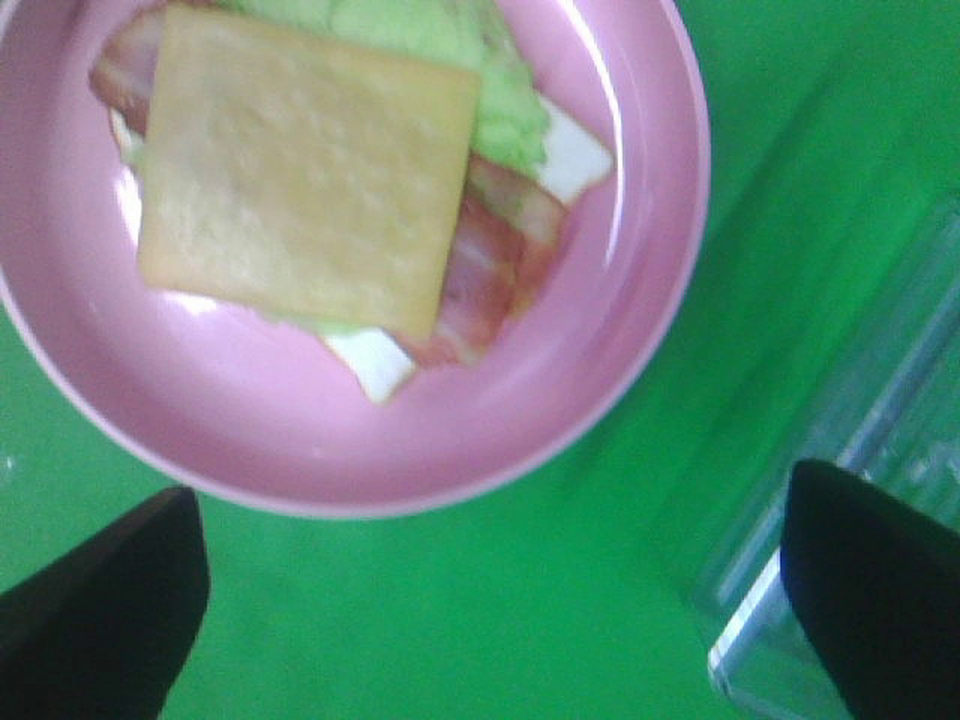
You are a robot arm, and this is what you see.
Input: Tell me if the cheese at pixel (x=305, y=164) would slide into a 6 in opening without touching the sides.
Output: Yes.
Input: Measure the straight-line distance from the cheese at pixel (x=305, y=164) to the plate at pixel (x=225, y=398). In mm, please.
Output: ~80 mm.
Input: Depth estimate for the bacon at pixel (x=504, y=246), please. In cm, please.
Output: ~22.3 cm.
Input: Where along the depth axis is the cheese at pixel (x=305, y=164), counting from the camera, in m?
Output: ~0.223 m.
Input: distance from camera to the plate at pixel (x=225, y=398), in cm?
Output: ~24.3 cm.
